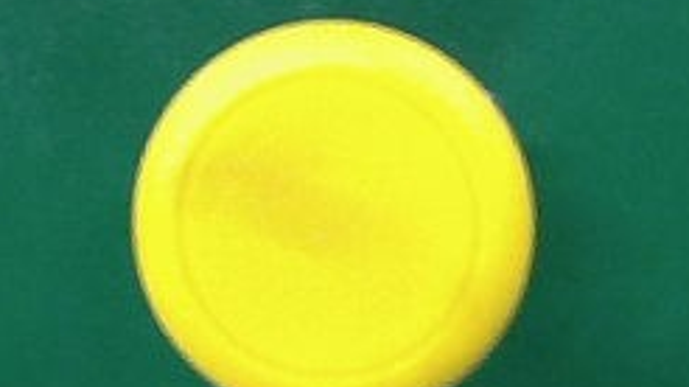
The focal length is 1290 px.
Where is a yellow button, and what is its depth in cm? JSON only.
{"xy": [331, 186], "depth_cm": 15.1}
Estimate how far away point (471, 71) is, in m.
0.188
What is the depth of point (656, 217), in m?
0.187
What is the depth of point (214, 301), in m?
0.153
